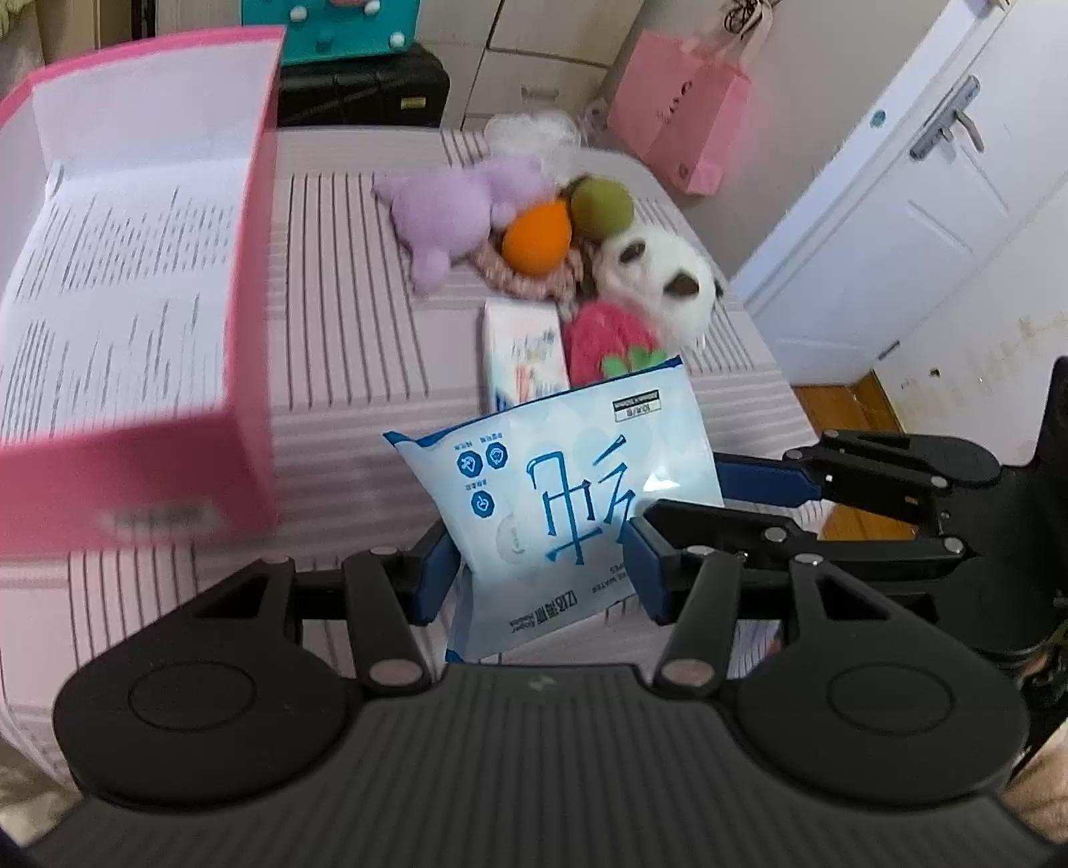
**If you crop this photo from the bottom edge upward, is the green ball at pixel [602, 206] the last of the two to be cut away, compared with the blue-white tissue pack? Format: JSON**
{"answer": "yes"}

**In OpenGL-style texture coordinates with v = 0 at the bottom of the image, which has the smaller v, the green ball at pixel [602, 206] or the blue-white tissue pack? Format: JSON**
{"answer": "the blue-white tissue pack"}

